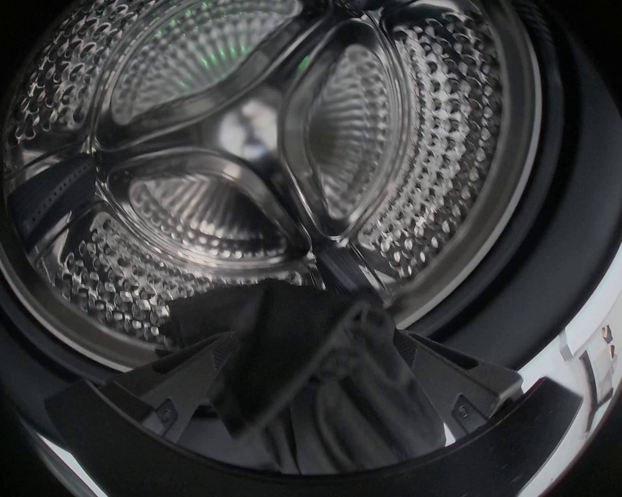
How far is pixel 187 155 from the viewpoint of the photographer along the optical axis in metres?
0.166

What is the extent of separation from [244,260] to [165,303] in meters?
0.157

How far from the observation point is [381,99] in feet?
0.676

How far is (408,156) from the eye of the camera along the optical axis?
239mm

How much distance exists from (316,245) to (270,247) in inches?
3.47

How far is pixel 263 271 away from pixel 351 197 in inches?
8.76

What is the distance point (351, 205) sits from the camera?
0.312 m

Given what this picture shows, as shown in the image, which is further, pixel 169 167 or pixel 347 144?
pixel 347 144

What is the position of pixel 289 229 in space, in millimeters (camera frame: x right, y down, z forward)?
(-37, -34, 298)

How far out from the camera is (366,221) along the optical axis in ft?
1.037

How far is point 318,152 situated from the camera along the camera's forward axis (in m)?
0.233

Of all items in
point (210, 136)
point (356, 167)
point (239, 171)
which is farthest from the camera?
point (356, 167)

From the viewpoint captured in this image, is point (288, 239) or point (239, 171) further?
point (288, 239)

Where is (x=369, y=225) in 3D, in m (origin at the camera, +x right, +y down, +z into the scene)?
(0.112, -0.044, 0.308)

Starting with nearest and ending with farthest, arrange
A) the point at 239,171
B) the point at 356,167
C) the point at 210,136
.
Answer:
the point at 210,136 < the point at 239,171 < the point at 356,167

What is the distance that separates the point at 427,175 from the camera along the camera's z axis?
0.689ft

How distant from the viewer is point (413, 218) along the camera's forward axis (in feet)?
0.754

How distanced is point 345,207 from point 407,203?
112 mm

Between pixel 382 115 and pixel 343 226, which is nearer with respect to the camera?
pixel 382 115

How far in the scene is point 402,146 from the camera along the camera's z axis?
0.243m

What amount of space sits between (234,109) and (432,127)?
10.58 inches

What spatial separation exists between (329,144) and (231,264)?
0.895ft

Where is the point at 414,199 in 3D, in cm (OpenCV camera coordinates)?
(16.3, -7.7, 23.2)
